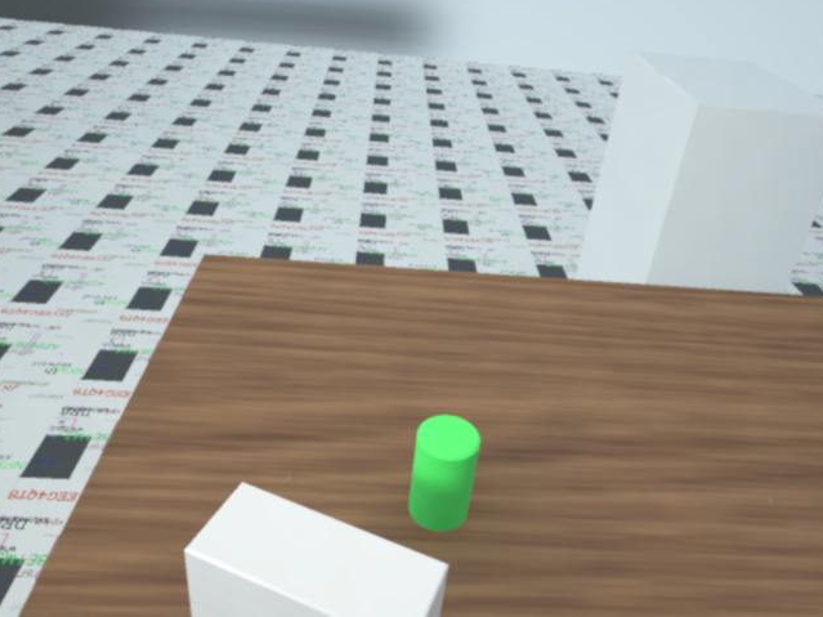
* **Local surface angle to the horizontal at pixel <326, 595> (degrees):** 0°
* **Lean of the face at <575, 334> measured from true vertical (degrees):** 90°
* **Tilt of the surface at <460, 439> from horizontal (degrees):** 0°
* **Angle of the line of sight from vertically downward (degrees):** 57°
